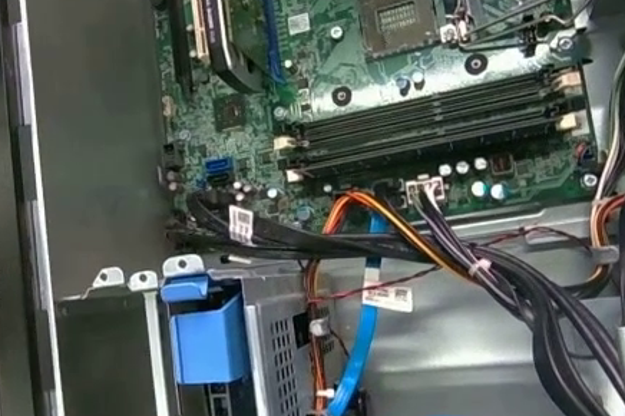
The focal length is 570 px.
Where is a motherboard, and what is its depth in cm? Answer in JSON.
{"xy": [374, 38], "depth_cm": 33.1}
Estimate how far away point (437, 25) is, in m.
0.319
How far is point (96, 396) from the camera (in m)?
0.272
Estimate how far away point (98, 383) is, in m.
0.276
